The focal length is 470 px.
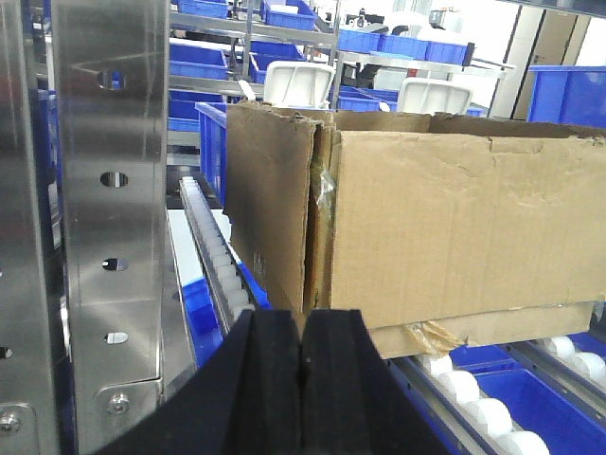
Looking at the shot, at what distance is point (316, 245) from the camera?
360 mm

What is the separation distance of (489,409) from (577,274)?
0.154m

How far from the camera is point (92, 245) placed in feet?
0.841

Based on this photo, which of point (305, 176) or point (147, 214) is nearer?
point (147, 214)

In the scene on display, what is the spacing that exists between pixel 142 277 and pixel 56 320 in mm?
53

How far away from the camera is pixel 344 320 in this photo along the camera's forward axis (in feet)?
0.337

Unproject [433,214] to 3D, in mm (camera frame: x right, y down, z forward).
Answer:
(110, 6, 364)

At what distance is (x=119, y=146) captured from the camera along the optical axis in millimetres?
248

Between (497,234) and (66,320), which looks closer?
(66,320)

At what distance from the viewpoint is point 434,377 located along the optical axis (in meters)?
0.397

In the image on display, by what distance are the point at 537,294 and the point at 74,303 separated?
372 millimetres

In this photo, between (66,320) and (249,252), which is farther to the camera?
(249,252)

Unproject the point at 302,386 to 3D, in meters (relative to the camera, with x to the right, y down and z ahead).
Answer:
(0.002, 0.033, 0.086)

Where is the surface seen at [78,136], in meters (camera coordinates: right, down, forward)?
(-0.107, -0.035, 0.235)

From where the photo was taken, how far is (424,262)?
0.373 m

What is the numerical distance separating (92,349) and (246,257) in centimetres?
27.2

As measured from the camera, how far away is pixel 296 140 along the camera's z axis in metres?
0.361

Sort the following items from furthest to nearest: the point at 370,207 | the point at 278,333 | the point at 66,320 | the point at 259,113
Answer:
the point at 259,113, the point at 370,207, the point at 66,320, the point at 278,333

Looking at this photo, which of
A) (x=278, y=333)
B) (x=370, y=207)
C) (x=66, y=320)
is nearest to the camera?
(x=278, y=333)

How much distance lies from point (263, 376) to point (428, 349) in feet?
1.114

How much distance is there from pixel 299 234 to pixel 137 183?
144 mm

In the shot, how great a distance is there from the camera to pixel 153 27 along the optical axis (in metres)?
0.226

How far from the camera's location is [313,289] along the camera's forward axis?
373 millimetres
